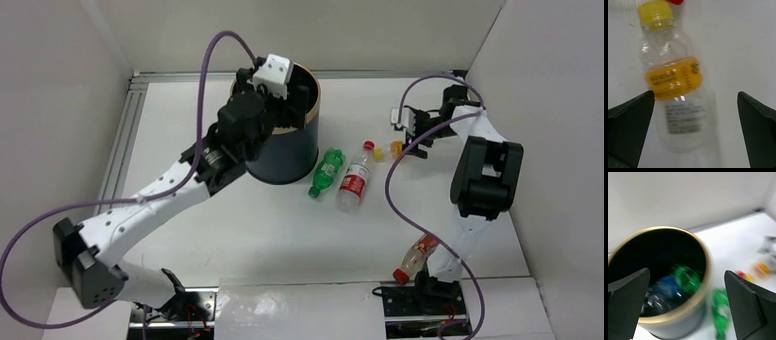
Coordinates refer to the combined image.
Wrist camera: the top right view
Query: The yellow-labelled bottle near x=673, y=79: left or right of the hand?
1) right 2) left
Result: 2
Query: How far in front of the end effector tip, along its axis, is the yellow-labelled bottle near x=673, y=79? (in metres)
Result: 0.006 metres
